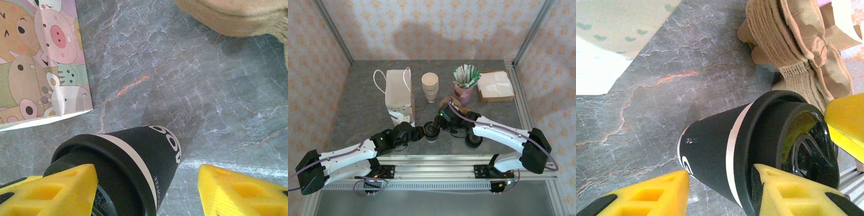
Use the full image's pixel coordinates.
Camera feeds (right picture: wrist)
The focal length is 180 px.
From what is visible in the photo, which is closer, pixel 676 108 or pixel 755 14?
pixel 676 108

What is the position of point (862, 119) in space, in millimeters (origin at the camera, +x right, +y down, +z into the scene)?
(80, 6, 97)

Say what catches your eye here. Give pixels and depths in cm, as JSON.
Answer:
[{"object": "cup", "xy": [725, 153], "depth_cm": 10.5}]

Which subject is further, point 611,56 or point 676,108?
point 676,108

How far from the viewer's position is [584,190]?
137mm

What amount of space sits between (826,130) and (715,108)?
0.127 metres

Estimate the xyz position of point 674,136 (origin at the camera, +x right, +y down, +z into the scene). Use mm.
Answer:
(-46, 30, 187)

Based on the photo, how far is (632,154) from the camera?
0.160m

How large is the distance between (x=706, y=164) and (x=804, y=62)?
0.190m

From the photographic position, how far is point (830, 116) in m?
0.115

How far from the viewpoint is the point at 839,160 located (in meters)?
0.445

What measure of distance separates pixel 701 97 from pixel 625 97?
0.273ft

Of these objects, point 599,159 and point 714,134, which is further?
point 599,159

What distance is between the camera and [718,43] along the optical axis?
0.791ft

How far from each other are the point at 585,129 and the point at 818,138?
0.183 metres

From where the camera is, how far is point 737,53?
26.1cm

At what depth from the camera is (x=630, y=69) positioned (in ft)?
0.551
